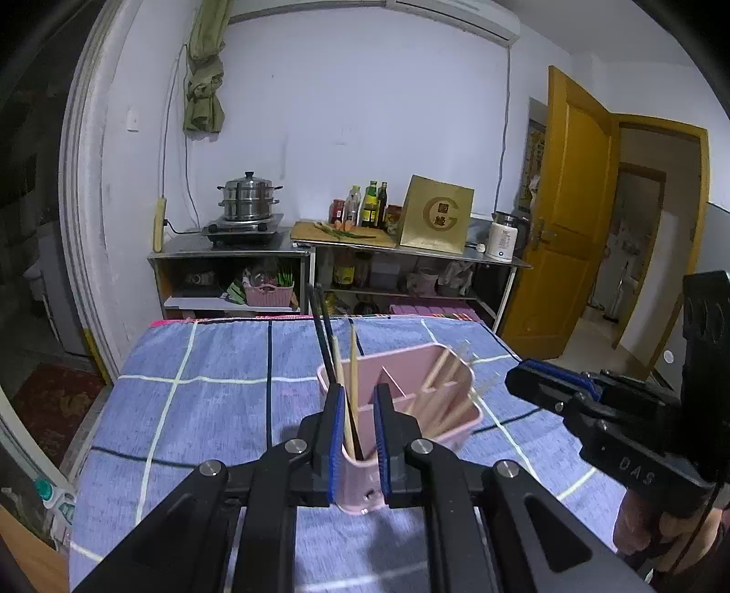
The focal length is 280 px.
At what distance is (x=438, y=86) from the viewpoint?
1145mm

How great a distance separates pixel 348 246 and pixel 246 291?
48.3cm

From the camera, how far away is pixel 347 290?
60.13 inches

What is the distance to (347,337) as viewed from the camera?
52.6 cm

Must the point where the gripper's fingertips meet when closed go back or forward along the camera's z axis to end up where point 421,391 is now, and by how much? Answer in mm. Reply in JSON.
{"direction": "forward", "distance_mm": 125}

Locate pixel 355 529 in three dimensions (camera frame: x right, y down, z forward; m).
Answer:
(-0.006, 0.216, 0.228)

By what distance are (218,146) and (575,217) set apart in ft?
6.86

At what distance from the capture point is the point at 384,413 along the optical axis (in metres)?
0.10

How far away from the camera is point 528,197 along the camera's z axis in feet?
4.89

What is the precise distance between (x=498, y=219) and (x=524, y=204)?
0.61m

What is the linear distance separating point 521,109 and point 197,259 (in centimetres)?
211.6

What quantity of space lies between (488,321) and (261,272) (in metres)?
1.23

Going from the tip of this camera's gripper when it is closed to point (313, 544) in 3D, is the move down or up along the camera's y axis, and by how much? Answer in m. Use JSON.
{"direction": "down", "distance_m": 0.187}

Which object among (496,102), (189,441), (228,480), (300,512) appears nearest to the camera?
(228,480)

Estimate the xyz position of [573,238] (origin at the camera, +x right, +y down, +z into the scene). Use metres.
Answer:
(1.299, -0.497, 1.310)

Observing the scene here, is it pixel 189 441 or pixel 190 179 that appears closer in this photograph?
pixel 189 441

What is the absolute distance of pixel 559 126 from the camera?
0.95m

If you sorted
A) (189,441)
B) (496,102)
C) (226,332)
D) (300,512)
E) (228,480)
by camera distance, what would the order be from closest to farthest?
(228,480), (300,512), (189,441), (226,332), (496,102)

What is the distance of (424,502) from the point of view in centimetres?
6.2

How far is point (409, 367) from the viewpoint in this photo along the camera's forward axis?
304 millimetres

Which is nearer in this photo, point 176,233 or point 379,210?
point 176,233

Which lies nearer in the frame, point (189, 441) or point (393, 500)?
point (393, 500)

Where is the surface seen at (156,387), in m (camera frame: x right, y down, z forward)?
(-0.324, 0.108, 0.346)

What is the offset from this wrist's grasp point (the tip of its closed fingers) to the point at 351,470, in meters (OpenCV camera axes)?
(-0.008, 0.087, 0.074)

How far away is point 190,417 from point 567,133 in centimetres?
190.8

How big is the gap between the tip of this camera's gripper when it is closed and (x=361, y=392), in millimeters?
160

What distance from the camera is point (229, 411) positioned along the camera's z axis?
1.124 ft
